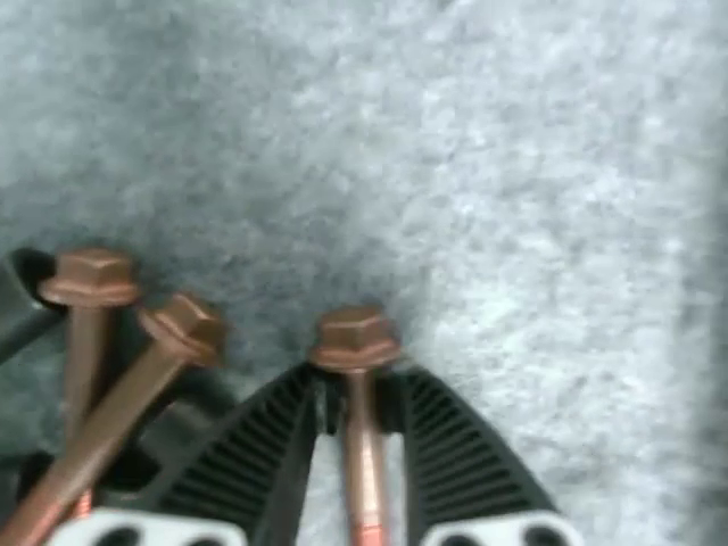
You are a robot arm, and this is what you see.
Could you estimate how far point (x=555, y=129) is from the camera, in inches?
roughly 4.1 inches
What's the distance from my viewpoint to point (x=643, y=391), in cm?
roughly 11.0 centimeters
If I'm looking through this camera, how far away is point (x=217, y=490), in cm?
roughly 8.3 centimeters
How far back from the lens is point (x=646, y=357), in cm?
roughly 10.9 centimeters
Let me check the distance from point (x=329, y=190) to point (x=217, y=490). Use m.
roughly 0.060 meters
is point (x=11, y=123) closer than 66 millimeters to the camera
nope
